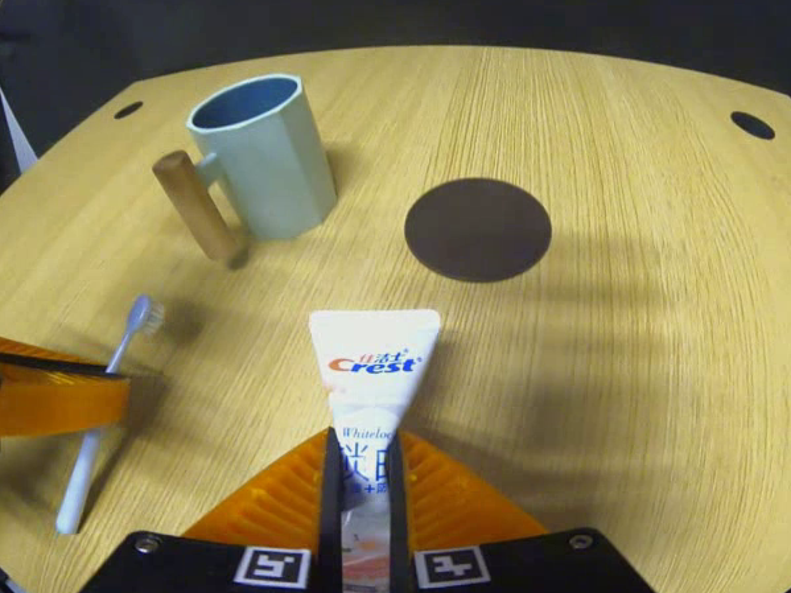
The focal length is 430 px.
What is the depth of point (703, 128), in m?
0.307
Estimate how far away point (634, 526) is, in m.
0.123
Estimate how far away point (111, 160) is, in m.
0.454
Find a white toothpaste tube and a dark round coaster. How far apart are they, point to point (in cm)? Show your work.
White toothpaste tube: at (380, 382), depth ≈ 14.2 cm
Dark round coaster: at (480, 230), depth ≈ 26.5 cm
Gap across the image ≈ 9.9 cm
Depth gap = 26.5 − 14.2 = 12.3 cm
Distance = √(gap across the image² + depth gap²) = √(9.9² + 12.3²) = 15.8 cm
